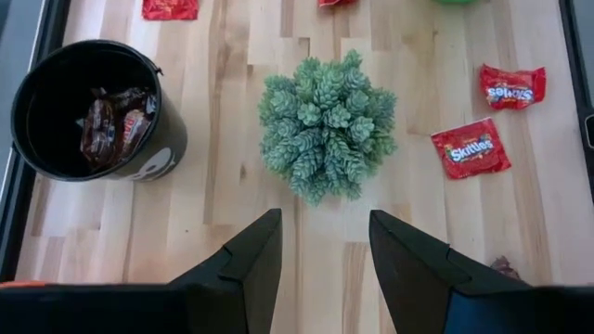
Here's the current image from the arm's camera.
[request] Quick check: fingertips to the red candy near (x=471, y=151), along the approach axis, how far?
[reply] ~275 millimeters
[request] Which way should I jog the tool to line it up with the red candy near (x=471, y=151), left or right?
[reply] right
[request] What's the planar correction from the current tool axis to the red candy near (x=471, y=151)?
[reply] right: 210 millimeters, then down: 54 millimeters
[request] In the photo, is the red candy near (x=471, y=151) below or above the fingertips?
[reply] above
